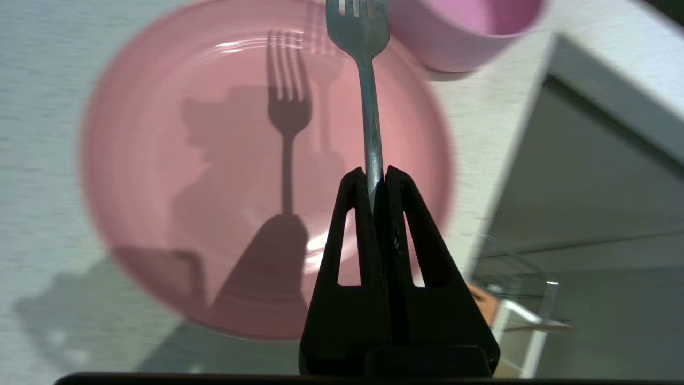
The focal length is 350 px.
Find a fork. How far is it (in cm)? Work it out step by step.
Location: (288, 94)
Opposite edges: (272, 123), (309, 121)
Size in pixels = √((309 - 272)² + (123 - 121)²) = 37 px
Real size ≈ 2.3 cm
Depth = focal length · real size / size in pixels = 350 · 2.3 / 37 = 21.8 cm
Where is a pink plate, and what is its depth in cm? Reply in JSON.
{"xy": [188, 129], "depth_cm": 20.0}
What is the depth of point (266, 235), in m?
0.194
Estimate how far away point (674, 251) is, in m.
0.473
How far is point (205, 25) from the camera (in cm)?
20.8
